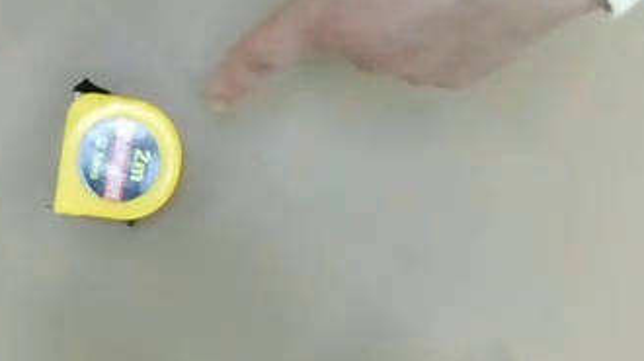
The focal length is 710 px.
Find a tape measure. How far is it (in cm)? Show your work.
Location: (123, 147)
Edges: (112, 219), (130, 98)
Apparent size = sqrt((130 - 112)^2 + (219 - 98)^2) = 122 px
Real size ≈ 5.8 cm
Depth = focal length * real size / apparent size = 710 * 5.8 / 122 = 33.8 cm
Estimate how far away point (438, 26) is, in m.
0.232
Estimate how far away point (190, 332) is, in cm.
35.8
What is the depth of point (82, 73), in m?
0.346
